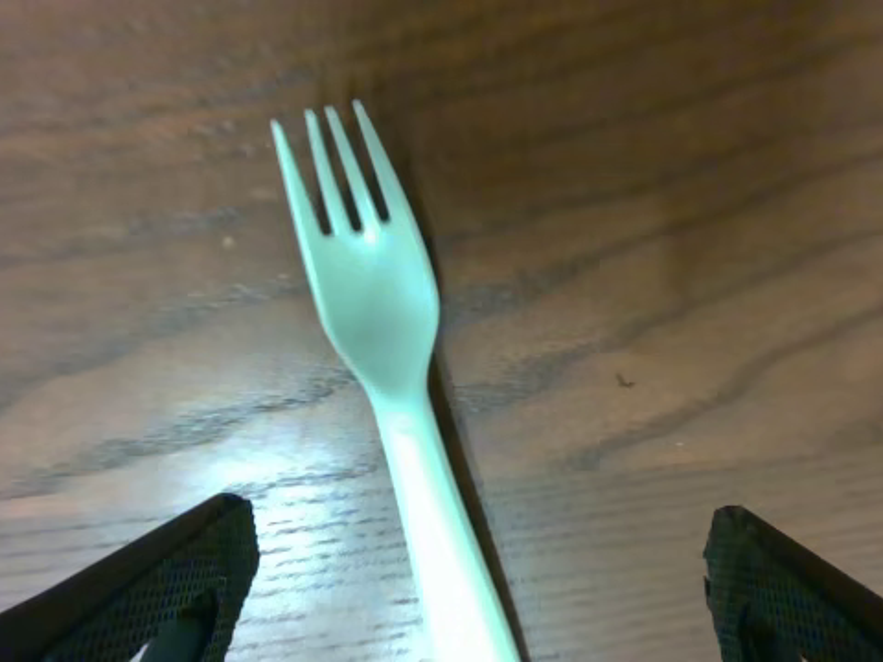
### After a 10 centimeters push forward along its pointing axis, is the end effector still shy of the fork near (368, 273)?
no

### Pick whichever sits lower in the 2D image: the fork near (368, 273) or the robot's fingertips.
In the 2D image, the robot's fingertips appear lower than the fork near (368, 273).

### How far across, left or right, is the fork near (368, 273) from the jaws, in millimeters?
Roughly 23 millimeters left for the fork near (368, 273).

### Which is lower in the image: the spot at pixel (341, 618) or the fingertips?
The spot at pixel (341, 618) is lower in the image.

